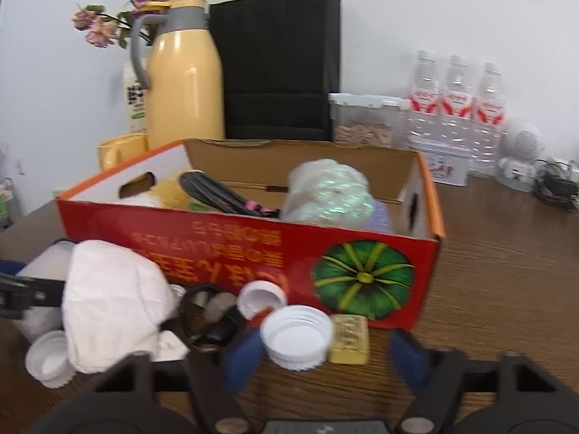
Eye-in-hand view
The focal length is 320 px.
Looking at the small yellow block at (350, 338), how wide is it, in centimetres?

2.1cm

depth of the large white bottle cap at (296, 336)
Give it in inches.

6.9in

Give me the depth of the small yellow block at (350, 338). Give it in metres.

0.177m

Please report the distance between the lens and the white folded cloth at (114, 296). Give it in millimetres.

167mm

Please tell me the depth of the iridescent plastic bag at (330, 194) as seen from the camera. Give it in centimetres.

19.2cm

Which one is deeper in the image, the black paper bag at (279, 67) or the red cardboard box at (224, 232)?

the black paper bag

